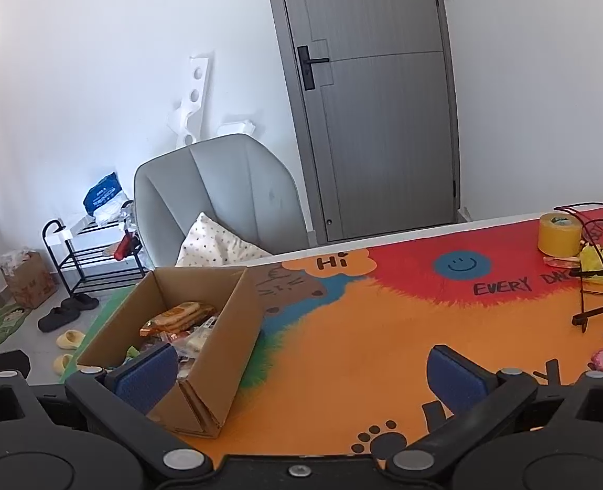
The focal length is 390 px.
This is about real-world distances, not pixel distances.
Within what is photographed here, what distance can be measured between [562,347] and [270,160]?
0.89 meters

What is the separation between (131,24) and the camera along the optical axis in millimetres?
1680

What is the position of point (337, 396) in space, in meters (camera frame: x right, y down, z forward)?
(0.040, 0.165, 0.404)

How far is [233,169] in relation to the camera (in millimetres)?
1097

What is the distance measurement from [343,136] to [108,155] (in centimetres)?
131.7

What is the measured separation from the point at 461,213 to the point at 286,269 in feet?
5.65

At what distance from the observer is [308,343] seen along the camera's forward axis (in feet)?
1.61

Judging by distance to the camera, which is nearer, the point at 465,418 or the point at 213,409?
the point at 465,418

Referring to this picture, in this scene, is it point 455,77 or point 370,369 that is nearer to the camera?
point 370,369

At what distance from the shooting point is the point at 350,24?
1717 mm

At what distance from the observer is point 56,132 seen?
193.0cm

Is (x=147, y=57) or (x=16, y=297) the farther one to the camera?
(x=16, y=297)

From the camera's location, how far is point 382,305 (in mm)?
534

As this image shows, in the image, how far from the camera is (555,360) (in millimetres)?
371

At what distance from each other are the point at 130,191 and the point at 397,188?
59.93 inches

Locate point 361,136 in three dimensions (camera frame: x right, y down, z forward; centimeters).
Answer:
(31.4, -56.7, 198.4)

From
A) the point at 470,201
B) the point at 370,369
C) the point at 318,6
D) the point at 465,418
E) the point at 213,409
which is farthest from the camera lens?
the point at 470,201

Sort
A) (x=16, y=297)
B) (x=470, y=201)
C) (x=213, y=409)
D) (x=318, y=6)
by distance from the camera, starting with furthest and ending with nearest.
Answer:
(x=16, y=297), (x=470, y=201), (x=318, y=6), (x=213, y=409)

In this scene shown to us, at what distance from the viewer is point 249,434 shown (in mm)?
375

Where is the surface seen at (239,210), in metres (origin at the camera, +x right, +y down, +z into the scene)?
(-0.179, -0.099, 1.119)

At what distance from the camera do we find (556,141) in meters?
1.03

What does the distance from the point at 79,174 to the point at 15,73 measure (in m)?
0.81

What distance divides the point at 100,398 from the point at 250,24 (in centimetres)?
200.5
